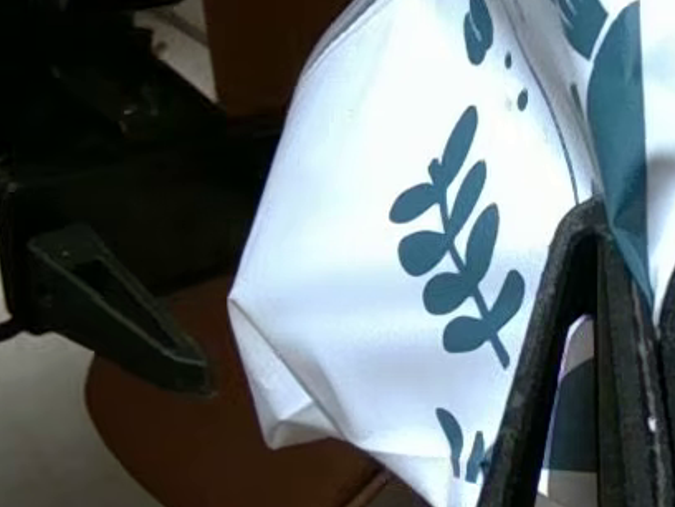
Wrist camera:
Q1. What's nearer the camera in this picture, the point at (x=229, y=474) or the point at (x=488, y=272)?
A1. The point at (x=488, y=272)

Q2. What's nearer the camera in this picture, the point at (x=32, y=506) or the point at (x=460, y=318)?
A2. The point at (x=460, y=318)

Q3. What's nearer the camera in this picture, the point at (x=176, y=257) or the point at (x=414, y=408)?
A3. The point at (x=414, y=408)

